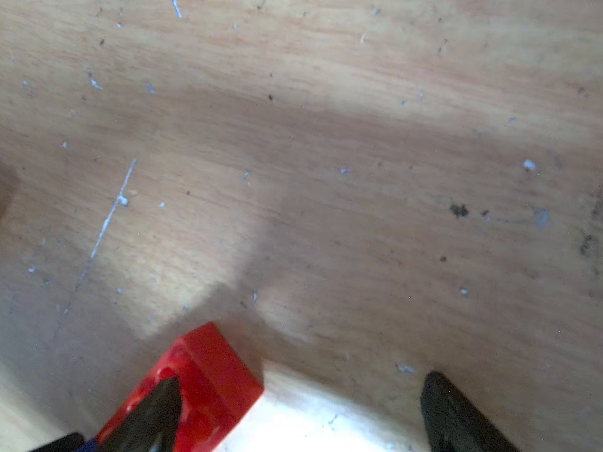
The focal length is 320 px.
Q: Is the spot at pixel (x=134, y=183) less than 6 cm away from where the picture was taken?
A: No.
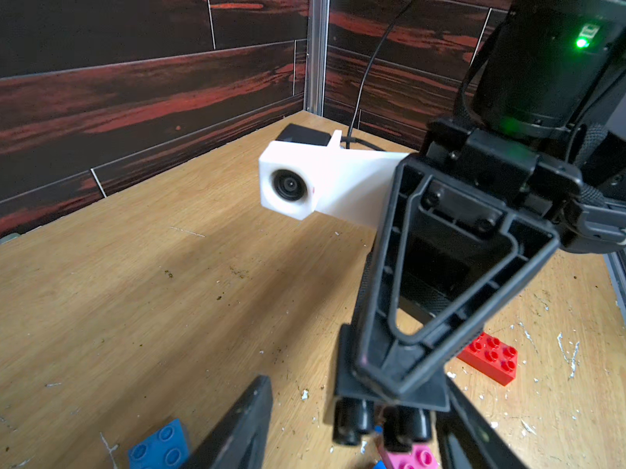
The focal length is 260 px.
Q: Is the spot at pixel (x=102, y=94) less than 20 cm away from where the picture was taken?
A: No.
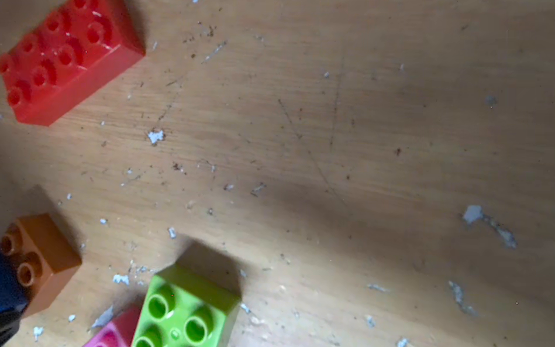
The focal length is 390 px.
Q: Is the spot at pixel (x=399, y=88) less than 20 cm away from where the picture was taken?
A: Yes.
